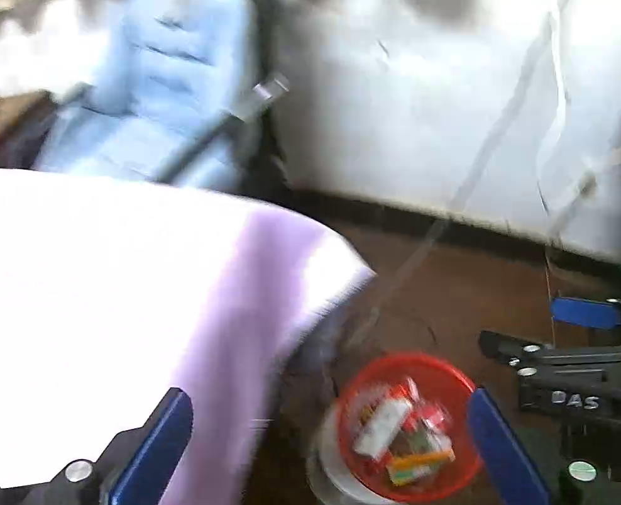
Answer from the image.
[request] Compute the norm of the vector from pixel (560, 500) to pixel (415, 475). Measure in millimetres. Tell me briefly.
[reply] Measured point to point, pixel (560, 500) and pixel (415, 475) are 497 millimetres apart.
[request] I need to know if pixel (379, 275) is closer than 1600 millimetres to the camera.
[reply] Yes
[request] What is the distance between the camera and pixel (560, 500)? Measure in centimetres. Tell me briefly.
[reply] The distance between the lens and pixel (560, 500) is 5 centimetres.
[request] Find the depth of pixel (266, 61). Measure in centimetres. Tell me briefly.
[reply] Looking through the camera, pixel (266, 61) is about 61 centimetres away.
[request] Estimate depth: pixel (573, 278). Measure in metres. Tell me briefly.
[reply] Pixel (573, 278) lies at roughly 1.09 metres from the camera.
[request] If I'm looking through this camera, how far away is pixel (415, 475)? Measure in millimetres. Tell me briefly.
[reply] Pixel (415, 475) appears at a camera distance of 466 millimetres.
